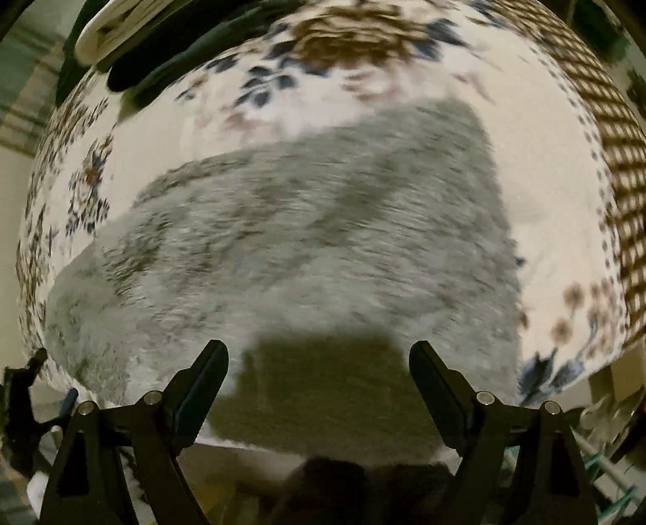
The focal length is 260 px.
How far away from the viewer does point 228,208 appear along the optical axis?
0.563ft

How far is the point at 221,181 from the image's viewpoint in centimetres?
17.7

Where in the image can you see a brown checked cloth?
[617, 163]

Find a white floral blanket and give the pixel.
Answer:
(545,196)

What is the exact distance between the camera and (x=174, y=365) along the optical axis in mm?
172

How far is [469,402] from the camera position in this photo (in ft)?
0.220

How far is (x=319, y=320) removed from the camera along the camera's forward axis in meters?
0.148

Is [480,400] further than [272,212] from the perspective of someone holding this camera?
No

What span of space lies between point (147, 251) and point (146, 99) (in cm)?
22.9

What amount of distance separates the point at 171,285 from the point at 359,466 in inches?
7.46

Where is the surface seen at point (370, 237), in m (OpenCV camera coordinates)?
(0.027, -0.014, 0.145)

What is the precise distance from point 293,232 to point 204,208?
75 millimetres

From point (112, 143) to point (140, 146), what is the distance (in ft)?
0.328

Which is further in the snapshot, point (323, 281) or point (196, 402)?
point (323, 281)

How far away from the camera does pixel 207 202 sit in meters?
0.177

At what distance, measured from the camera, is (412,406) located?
0.422 feet

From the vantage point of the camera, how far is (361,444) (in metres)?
0.133

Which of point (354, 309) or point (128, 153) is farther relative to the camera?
point (128, 153)

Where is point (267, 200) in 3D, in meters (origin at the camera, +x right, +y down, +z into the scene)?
(-0.036, -0.041, 0.165)
